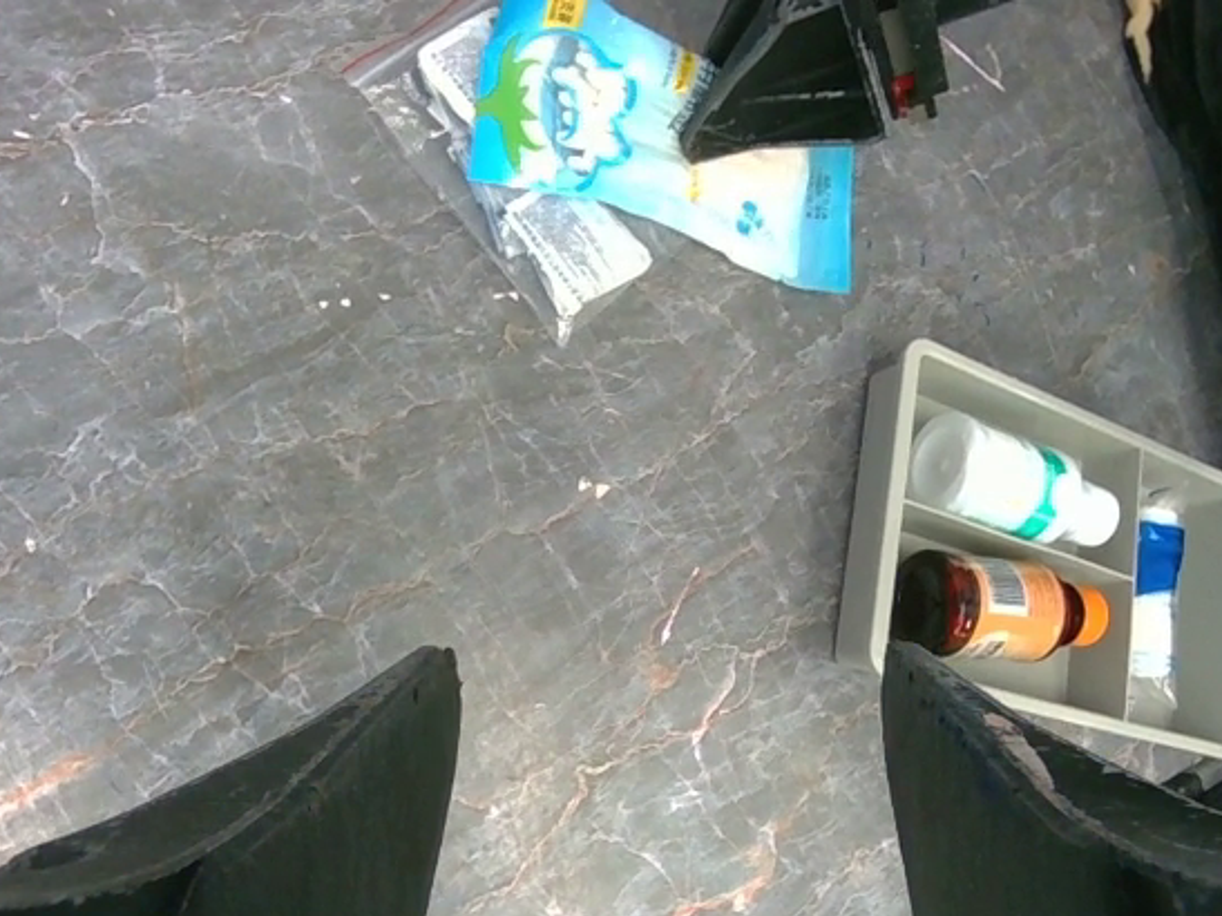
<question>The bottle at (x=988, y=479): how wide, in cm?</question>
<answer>4 cm</answer>
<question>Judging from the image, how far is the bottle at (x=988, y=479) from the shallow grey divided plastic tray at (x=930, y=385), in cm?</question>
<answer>5 cm</answer>
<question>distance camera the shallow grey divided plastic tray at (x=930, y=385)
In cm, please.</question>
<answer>42 cm</answer>
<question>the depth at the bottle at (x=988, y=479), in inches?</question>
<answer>16 in</answer>
